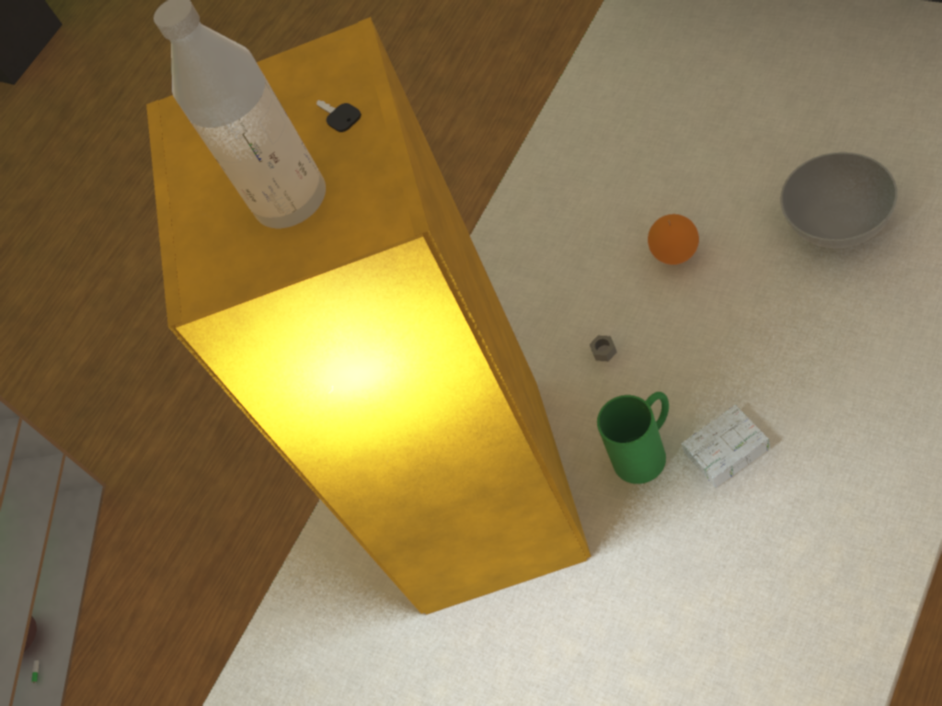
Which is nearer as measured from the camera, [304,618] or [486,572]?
[486,572]

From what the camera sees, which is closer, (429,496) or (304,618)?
(429,496)

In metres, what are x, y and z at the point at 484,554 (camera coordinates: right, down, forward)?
(0.016, 0.245, 1.465)

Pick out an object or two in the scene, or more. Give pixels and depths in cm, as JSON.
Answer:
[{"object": "box", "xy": [726, 446], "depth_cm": 154.3}, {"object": "mug", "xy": [629, 427], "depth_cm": 159.1}]

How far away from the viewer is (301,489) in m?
2.52

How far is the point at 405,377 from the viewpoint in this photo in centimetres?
113.4

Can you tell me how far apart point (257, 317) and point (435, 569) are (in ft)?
1.82

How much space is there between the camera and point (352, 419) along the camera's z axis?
117.1 centimetres

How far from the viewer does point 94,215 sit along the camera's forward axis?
3140 millimetres

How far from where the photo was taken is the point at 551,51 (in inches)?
117.94

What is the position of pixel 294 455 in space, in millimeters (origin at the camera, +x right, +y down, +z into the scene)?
(-175, 102, 1198)

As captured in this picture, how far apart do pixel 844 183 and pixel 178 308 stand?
1.07 meters

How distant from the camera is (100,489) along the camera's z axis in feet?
8.69

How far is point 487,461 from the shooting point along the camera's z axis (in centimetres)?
129.1

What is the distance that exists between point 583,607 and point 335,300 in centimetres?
66.2

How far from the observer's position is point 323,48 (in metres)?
1.14

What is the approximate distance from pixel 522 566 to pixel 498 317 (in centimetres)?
32.8
